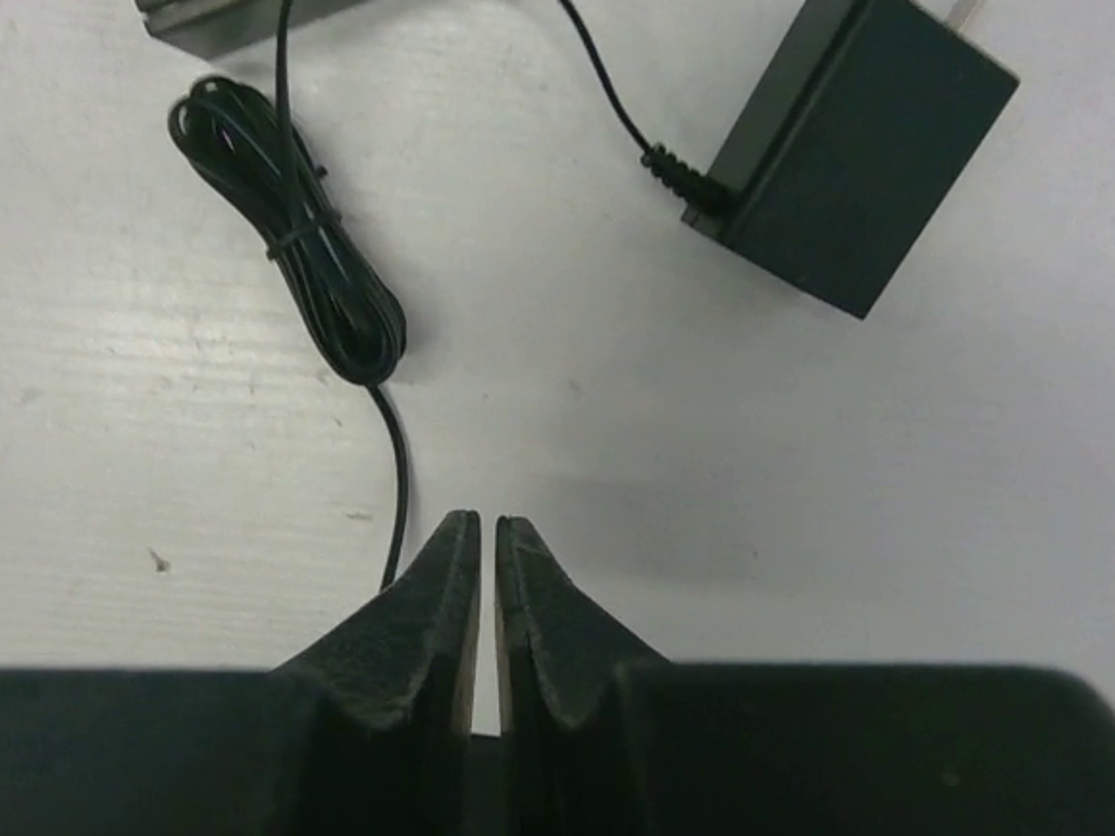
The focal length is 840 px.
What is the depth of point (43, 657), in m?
0.210
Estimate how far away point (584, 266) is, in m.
0.177
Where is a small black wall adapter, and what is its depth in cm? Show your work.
Position in the image: (879, 97)
Endpoints: (775, 56), (961, 168)
Apparent size = √((961 - 775)² + (168 - 56)²) = 217 px
Real size ≈ 3.9 cm
Depth = focal length · real size / apparent size = 840 · 3.9 / 217 = 15.1 cm
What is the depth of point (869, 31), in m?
0.137
